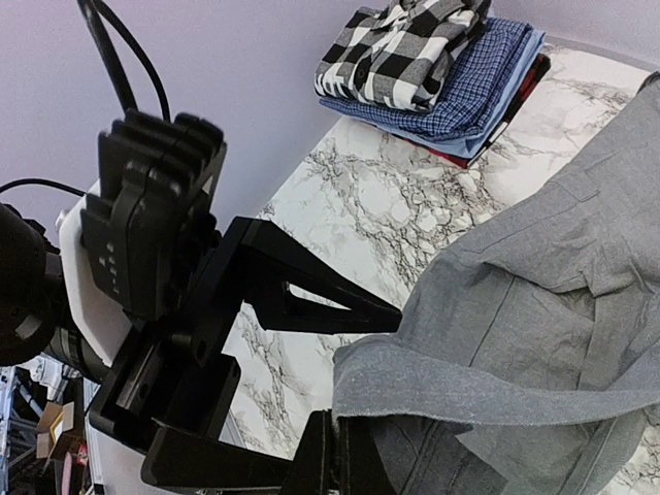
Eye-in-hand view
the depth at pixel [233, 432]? about 431 mm
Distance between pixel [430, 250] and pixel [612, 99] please about 297 mm
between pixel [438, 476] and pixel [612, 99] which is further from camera pixel [612, 99]
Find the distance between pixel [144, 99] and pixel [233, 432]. about 514 mm
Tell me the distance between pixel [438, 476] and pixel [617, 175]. about 308 mm
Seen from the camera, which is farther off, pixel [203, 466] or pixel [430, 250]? pixel [430, 250]
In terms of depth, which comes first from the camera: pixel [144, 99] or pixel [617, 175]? pixel [617, 175]
